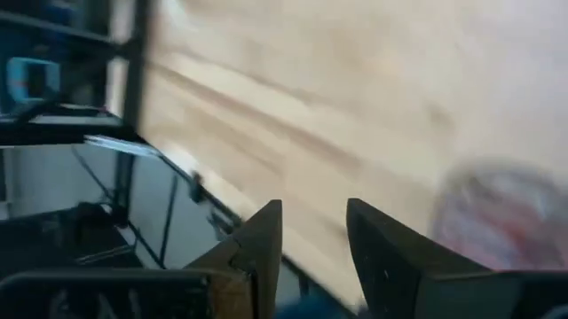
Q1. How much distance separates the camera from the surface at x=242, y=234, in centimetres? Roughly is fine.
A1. 8 centimetres

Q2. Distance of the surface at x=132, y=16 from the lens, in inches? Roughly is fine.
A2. 25 inches

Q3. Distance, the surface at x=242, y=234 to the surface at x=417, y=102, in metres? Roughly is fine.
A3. 0.28 metres

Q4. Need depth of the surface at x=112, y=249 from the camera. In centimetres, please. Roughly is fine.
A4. 270 centimetres

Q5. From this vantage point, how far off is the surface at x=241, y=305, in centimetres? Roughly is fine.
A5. 5 centimetres

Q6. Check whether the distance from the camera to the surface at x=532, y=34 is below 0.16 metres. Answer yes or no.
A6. No

